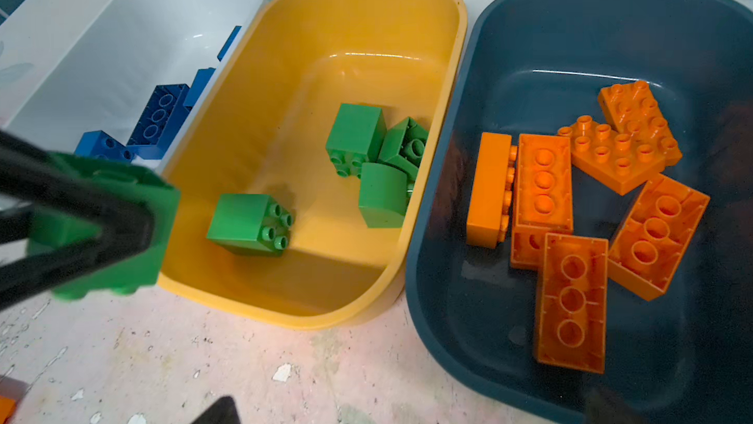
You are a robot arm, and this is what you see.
**Question:** After mirroring the image horizontally, which of the two has the larger x coordinate, the orange brick at [654, 235] or the green brick at [360, 124]?
a) the orange brick
b) the green brick
**Answer:** b)

**Question:** Which side of the orange brick at [654, 235] is the midpoint between the green brick at [360, 124] and the orange brick at [654, 235], left or right?
a) left
b) right
**Answer:** a)

